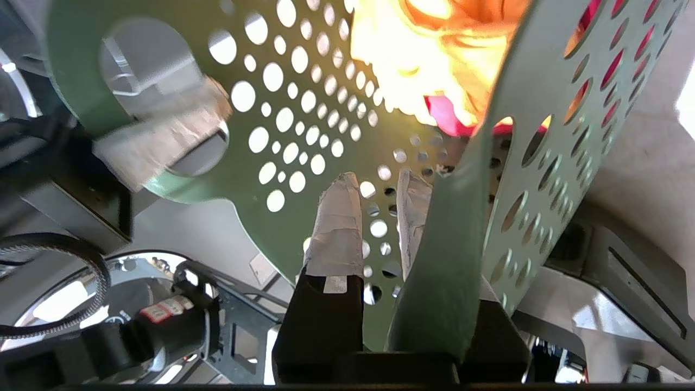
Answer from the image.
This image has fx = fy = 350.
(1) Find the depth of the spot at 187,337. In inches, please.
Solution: roughly 17.6 in
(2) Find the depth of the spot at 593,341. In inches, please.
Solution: roughly 13.9 in
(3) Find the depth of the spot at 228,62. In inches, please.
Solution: roughly 7.9 in
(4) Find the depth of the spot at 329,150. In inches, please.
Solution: roughly 11.4 in
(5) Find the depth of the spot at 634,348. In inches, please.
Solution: roughly 12.9 in
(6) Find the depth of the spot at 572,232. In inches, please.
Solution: roughly 14.3 in
